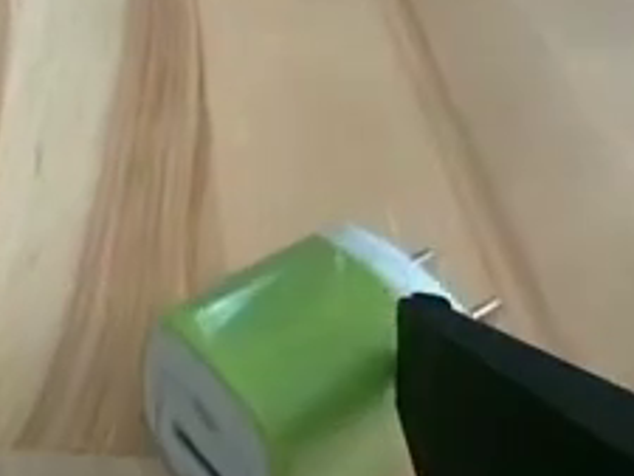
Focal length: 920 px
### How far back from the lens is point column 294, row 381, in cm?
Looks like 11.3 cm.

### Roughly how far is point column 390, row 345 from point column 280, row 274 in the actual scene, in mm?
Roughly 17 mm.

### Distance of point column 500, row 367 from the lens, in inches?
Around 3.6 in.

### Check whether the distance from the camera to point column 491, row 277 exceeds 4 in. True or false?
true

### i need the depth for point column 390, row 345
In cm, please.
12.0 cm.

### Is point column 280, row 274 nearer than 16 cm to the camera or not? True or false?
true

